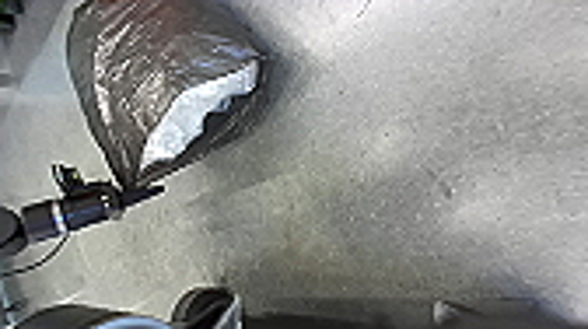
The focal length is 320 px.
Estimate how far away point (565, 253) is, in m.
0.351
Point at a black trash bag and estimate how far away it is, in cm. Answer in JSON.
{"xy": [166, 61], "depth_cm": 43.0}
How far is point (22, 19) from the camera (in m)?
1.116
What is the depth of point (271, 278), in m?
0.637
